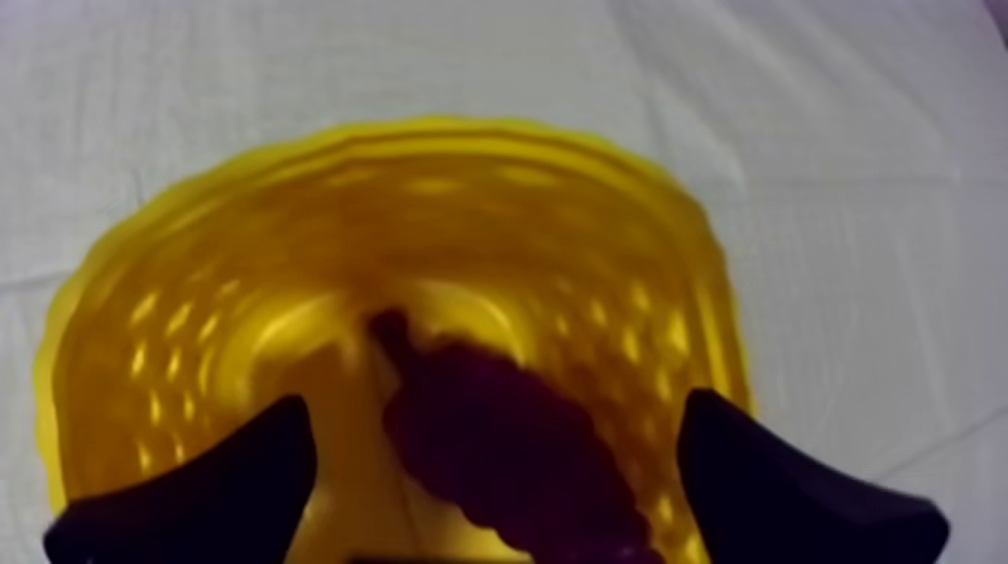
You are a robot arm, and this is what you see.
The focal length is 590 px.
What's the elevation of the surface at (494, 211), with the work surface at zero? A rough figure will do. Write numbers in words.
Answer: Two inches
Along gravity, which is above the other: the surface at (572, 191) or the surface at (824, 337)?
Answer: The surface at (572, 191)
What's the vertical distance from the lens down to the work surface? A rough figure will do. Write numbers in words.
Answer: Nine inches
